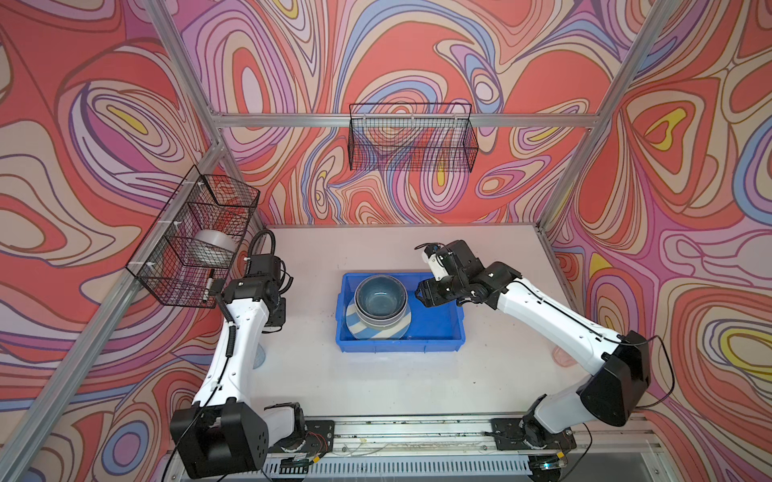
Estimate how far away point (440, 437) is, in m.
0.761
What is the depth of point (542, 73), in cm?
85.1
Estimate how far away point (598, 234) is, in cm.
95.0
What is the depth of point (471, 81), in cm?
87.9
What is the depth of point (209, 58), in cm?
80.5
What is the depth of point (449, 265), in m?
0.630
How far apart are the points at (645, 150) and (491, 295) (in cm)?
64.2
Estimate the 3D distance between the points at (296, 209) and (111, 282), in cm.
68.7
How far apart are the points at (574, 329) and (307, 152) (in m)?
0.941
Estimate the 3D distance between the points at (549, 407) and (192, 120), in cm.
116.6
